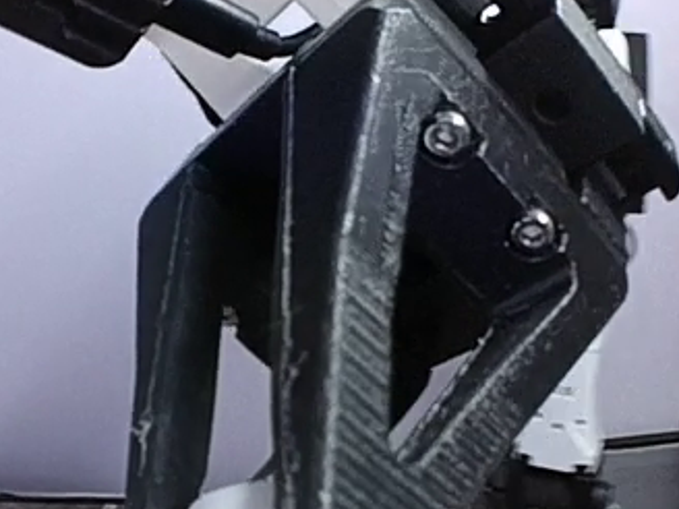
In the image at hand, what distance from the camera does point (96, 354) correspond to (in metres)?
0.767

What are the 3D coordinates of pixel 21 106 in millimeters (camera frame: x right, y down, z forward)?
(-329, -162, 685)

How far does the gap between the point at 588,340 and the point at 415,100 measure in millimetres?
47

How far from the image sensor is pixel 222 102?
0.509 feet

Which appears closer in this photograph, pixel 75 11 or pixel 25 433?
pixel 75 11

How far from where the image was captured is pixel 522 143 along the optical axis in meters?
0.111

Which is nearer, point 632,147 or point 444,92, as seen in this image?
point 444,92

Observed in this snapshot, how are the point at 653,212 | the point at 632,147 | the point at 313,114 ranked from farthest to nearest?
the point at 653,212 > the point at 632,147 > the point at 313,114

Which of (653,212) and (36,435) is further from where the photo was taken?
(36,435)

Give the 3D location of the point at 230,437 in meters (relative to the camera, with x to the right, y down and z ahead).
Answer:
(-0.127, 0.213, 0.805)

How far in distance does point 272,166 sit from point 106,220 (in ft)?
2.077

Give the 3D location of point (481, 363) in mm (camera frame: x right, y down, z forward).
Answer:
(20, 15, 99)

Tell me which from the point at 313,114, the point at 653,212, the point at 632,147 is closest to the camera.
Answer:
the point at 313,114

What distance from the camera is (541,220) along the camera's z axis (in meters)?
0.107

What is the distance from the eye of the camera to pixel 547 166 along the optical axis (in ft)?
0.377

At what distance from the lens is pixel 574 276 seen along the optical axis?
0.110 meters

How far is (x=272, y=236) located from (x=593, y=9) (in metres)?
0.154

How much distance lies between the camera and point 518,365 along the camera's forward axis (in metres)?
0.097

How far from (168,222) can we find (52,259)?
0.667 m

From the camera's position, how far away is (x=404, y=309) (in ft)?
0.474

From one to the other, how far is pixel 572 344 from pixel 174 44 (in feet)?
0.341

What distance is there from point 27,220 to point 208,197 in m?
0.668

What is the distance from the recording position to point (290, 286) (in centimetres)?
8.6
